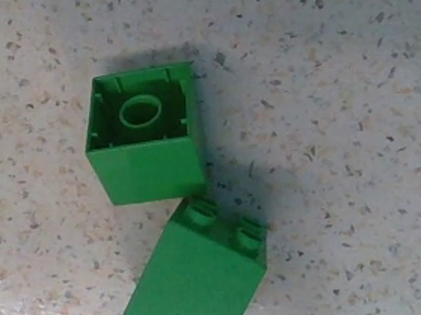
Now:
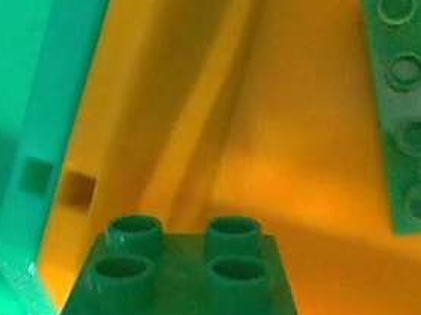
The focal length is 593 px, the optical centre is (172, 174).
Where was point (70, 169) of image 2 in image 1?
out of view
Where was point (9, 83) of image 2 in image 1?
out of view
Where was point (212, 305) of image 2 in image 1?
moved
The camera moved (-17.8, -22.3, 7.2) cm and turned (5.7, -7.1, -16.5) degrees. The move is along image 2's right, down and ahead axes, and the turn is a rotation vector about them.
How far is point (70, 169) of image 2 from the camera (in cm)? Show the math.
Match in image 1: out of view, so can't triangulate
Depth by eye ≈ 10.8 cm
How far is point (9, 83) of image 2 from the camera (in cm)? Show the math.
Match in image 1: out of view, so can't triangulate
Depth by eye ≈ 19.9 cm
